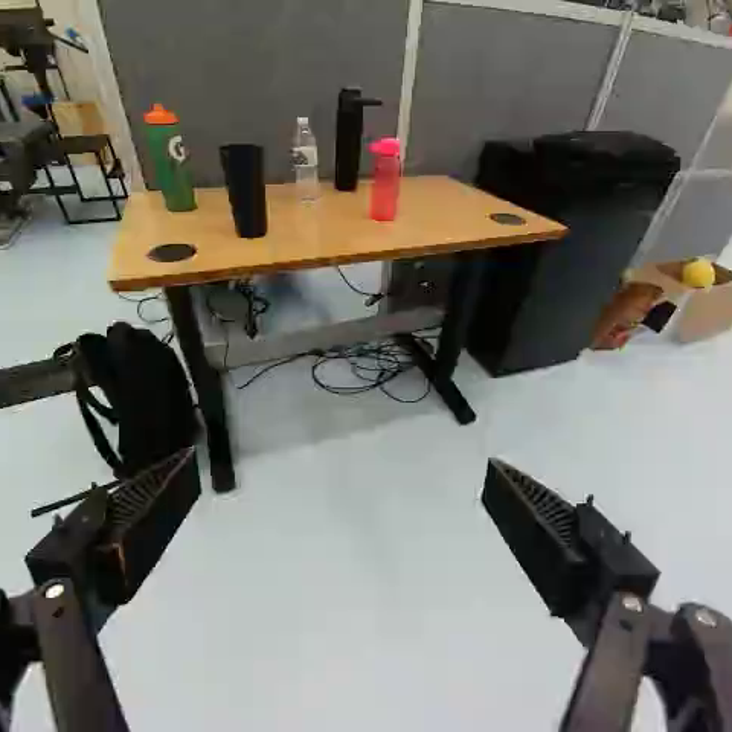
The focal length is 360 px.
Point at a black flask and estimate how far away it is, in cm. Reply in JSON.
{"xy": [353, 138], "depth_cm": 106.9}
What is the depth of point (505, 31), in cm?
115.4
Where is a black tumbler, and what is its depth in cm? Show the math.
Pixel: (247, 189)
Edge pixels: (227, 191), (264, 190)
Span in pixels = sqrt((264 - 227)^2 + (191 - 190)^2) = 37 px
True span: about 8.0 cm
Depth = focal length * true span / span in pixels = 360 * 8.0 / 37 = 77.8 cm
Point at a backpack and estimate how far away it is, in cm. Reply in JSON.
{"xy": [142, 397], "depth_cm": 107.4}
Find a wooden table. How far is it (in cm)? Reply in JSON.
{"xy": [343, 235], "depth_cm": 90.0}
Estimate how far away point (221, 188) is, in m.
1.17
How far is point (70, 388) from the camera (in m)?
1.44
